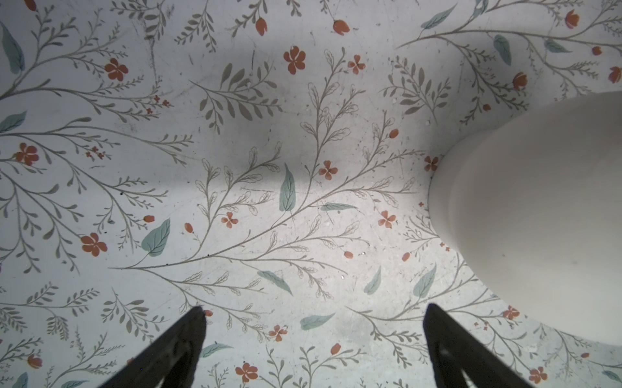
In the gripper's frame, the dome @ [539, 218] sits relative to its pointing line, up or down, at 0.037 meters up.
The forward offset of the dome @ [539, 218] from the gripper's fingertips along the gripper's pointing direction is 0.016 meters.
The dome @ [539, 218] is positioned to the gripper's right.
